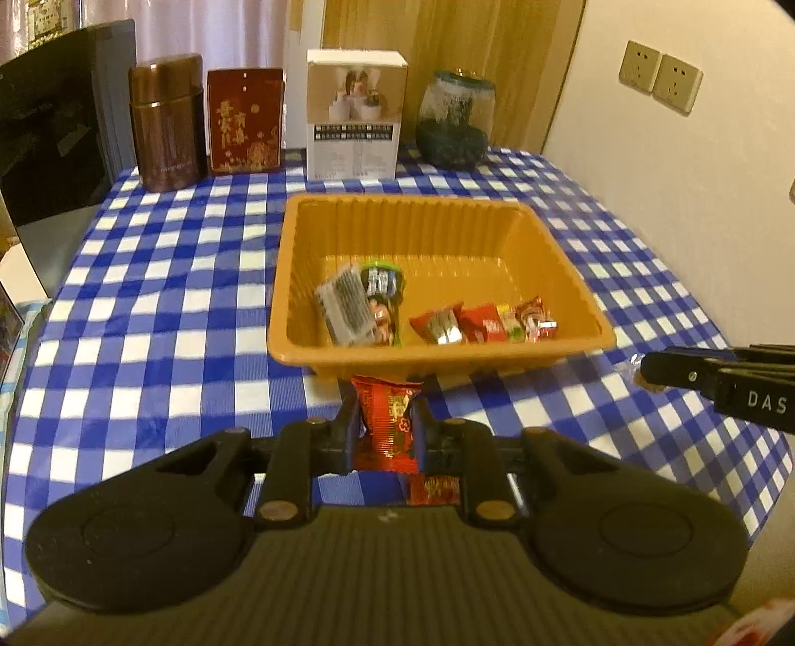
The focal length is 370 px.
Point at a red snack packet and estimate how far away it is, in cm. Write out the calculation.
Pixel: (385, 447)
Edges: (382, 470), (386, 380)
Apparent size = sqrt((386 - 382)^2 + (470 - 380)^2) = 90 px
Actual size ≈ 3.8 cm
Distance = focal length * actual size / apparent size = 370 * 3.8 / 90 = 15.6 cm
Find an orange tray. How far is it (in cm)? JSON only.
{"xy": [476, 252], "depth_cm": 42.1}
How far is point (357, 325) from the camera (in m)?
0.288
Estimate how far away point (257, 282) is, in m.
0.352
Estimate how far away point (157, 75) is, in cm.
33.7
